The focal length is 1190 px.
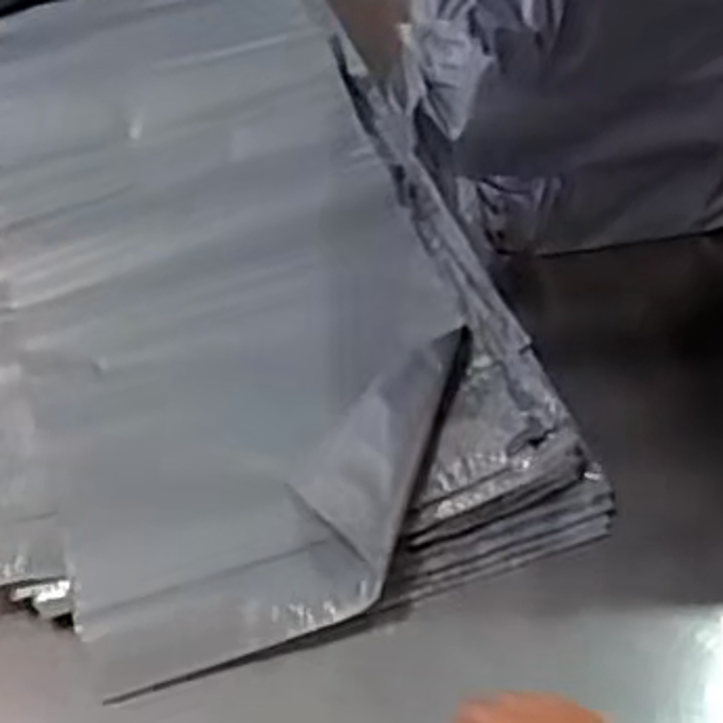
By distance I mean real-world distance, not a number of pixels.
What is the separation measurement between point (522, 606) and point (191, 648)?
0.212 meters

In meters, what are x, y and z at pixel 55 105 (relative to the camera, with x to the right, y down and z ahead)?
(-0.270, -0.225, 1.073)

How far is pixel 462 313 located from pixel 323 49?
0.332 m

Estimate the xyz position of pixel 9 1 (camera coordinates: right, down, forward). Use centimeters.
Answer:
(-37.5, -38.3, 130.0)

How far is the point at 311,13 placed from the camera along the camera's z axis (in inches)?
46.22

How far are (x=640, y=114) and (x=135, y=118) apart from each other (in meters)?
0.456

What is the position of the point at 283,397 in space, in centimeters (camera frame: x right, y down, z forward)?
(-5.5, 2.6, 85.0)

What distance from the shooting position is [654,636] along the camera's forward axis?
2.416 feet

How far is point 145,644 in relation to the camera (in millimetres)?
749

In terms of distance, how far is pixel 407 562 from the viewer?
773 mm

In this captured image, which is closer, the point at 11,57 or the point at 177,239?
the point at 177,239

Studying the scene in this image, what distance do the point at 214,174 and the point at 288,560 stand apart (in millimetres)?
392

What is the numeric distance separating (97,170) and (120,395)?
0.819 ft

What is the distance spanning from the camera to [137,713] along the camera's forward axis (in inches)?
28.34

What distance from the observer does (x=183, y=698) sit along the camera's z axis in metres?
0.725

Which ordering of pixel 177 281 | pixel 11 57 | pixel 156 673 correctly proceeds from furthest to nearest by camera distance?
pixel 11 57 → pixel 177 281 → pixel 156 673

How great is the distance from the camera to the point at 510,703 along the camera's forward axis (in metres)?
0.665

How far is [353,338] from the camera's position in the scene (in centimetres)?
87.2

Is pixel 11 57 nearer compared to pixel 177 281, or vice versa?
pixel 177 281

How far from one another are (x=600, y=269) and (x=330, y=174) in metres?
0.240

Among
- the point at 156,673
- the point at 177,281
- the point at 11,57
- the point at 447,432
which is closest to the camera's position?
the point at 156,673

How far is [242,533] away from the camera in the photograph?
0.788 metres

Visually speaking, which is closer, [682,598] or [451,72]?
[682,598]
